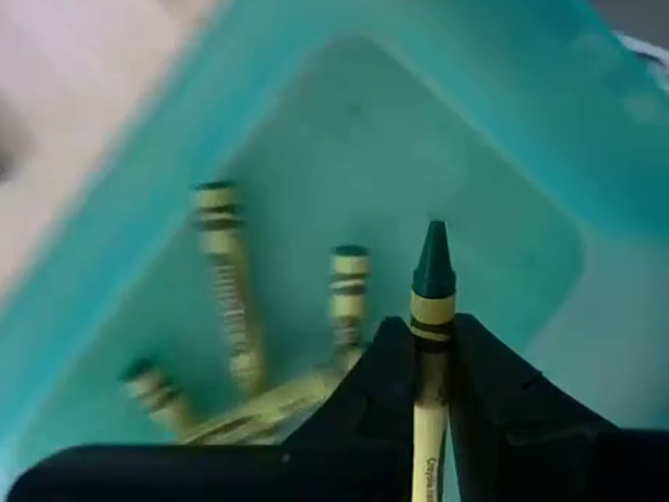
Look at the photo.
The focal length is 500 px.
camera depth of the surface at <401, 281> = 15 cm
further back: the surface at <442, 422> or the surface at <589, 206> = The surface at <589, 206>
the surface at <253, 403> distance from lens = 15 cm
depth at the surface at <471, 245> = 15 cm
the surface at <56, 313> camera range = 14 cm
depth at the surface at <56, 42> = 13 cm
